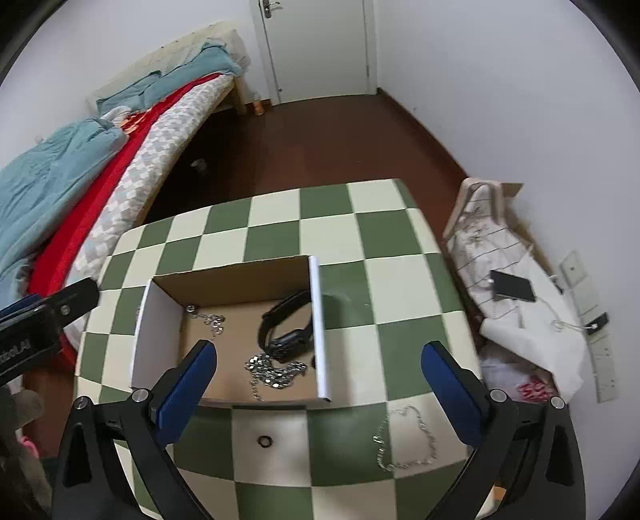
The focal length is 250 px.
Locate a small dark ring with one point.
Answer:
(265,442)

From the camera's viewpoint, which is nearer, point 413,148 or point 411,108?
point 413,148

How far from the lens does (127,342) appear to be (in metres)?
0.256

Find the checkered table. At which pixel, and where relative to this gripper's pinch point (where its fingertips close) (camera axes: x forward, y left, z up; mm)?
(339, 223), offset (194, -27, 100)

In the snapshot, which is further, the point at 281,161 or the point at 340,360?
the point at 281,161

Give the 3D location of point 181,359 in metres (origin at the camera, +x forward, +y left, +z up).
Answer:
(0.241, 0.158, -0.100)

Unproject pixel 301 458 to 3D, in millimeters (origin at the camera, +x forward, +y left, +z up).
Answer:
(179, 15, -170)

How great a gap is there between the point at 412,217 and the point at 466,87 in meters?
0.932

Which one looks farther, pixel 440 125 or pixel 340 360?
pixel 440 125

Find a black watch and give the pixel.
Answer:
[286, 327]

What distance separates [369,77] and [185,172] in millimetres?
1676

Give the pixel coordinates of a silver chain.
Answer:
(404, 440)

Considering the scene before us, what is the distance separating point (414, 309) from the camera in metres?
0.248

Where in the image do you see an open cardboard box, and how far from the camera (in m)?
(224,275), 0.225 m

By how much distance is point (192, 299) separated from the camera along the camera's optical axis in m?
0.256

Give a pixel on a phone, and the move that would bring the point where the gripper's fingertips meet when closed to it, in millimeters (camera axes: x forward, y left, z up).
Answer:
(512, 286), offset (351, -488, 1)

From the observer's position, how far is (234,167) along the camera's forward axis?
1237 millimetres

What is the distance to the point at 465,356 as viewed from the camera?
212 millimetres

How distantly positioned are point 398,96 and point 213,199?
1.479 meters

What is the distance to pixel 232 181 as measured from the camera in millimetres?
1161

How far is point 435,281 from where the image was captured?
26.2cm

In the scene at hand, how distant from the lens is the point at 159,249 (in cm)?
34.1

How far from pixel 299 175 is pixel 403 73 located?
1095 millimetres
